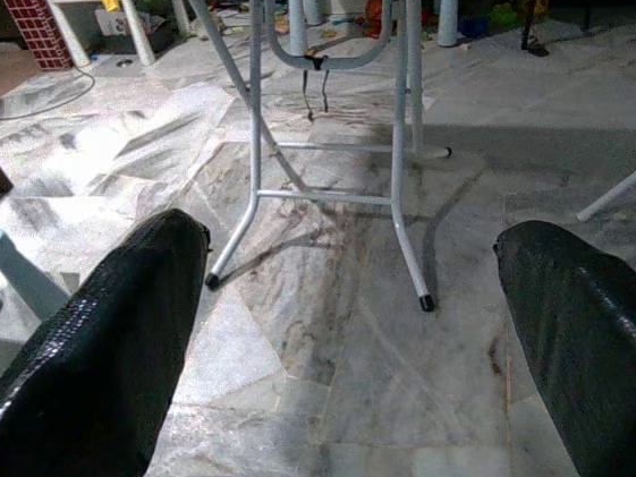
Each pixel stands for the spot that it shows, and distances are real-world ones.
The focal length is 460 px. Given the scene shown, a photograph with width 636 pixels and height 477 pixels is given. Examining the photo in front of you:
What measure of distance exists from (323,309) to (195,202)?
55.8 cm

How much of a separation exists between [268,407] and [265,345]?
0.439ft

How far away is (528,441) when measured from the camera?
30.24 inches

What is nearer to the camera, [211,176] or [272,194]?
[272,194]

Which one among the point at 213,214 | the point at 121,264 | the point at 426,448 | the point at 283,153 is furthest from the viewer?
the point at 283,153

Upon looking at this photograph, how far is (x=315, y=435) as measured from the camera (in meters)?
0.813

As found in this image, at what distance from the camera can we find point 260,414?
0.852 meters

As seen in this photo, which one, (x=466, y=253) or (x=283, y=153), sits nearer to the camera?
(x=466, y=253)

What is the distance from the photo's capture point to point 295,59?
3.244 feet

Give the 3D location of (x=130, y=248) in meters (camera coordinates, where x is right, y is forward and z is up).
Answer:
(-0.031, 0.075, -0.002)

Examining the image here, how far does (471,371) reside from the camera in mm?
863

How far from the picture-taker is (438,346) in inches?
35.64

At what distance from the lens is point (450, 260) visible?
1054mm

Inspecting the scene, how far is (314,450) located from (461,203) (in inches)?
27.91

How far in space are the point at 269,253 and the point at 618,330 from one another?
3.598 ft

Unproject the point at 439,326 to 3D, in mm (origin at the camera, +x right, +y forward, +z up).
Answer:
(246, 935, -179)

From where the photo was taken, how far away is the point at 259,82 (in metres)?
1.010

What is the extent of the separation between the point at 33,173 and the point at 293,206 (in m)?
0.950

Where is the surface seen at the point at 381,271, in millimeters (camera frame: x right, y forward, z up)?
(146, 1061, -76)

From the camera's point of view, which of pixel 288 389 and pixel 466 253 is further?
pixel 466 253

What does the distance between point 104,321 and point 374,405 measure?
841 millimetres

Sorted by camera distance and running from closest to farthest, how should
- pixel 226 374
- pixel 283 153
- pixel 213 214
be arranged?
1. pixel 226 374
2. pixel 213 214
3. pixel 283 153

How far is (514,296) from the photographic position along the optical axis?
9.5 cm
